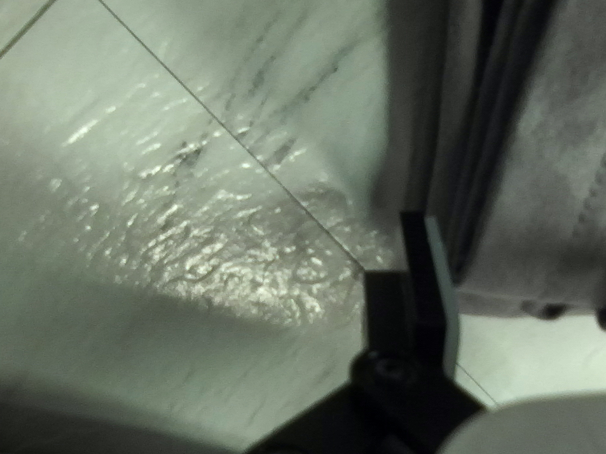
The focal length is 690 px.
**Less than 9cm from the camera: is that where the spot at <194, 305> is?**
No

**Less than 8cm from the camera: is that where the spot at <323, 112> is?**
No

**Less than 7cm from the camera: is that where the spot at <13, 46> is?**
No

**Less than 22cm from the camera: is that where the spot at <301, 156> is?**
Yes

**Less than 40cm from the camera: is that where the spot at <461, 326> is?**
Yes

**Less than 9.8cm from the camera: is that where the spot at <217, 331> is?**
No

